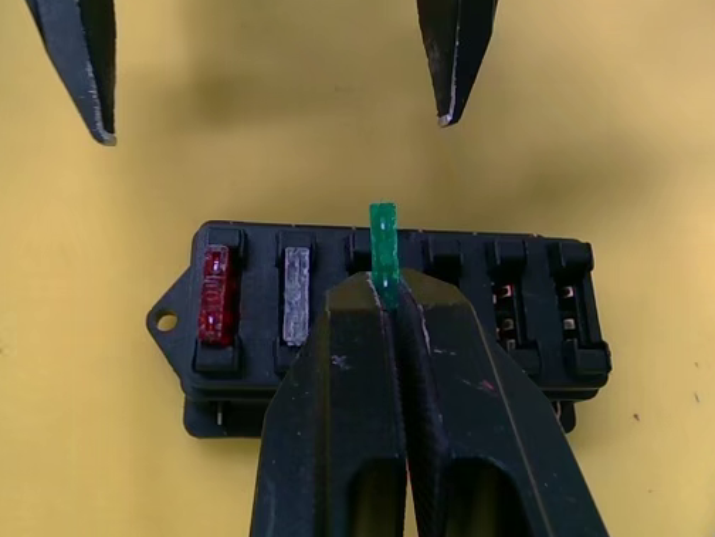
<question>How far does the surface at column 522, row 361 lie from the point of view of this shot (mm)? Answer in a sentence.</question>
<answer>The surface at column 522, row 361 lies at roughly 120 millimeters from the camera.</answer>
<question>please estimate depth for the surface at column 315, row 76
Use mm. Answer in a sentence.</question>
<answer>The estimated depth of the surface at column 315, row 76 from the camera is 156 millimeters.</answer>
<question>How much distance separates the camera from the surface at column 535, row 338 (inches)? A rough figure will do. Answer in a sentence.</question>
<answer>The estimated depth of the surface at column 535, row 338 from the camera is 5 inches.</answer>
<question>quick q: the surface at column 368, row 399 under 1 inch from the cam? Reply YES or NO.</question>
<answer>NO</answer>
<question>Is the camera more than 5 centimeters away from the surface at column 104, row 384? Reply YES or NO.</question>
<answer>YES</answer>
